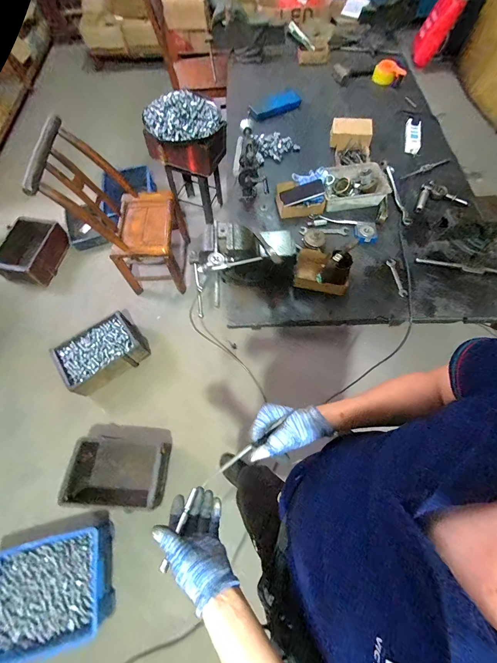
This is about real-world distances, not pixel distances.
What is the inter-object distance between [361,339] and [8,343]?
1979 mm

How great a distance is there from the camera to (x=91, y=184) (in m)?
1.164

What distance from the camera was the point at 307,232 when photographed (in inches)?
39.04

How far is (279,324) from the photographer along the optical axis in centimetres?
87.0

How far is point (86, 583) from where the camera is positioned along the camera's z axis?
39.18 inches

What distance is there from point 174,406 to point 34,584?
78.1 cm

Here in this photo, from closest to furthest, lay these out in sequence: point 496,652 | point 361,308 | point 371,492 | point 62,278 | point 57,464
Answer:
point 496,652
point 371,492
point 361,308
point 57,464
point 62,278

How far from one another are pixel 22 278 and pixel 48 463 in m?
1.059

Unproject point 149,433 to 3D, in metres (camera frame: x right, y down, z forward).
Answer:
(-0.450, 0.466, 1.237)

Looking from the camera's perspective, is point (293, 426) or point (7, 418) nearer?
point (293, 426)

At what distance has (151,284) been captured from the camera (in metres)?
1.601

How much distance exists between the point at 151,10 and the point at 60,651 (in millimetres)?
2716

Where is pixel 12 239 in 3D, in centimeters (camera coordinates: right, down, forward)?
(-133.0, -51.7, 153.0)

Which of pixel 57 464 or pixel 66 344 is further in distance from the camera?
pixel 57 464

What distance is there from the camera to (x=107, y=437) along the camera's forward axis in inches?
45.41

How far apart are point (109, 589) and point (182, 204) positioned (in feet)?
6.531

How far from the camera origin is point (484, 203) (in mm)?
872

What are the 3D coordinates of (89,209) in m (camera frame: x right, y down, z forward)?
(-0.688, -0.529, 1.179)

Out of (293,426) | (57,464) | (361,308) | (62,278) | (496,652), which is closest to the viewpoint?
(496,652)

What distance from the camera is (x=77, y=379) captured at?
1.251m

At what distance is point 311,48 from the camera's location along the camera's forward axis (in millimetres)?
1433

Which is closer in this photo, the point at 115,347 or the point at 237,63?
the point at 115,347

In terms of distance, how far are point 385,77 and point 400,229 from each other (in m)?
1.049
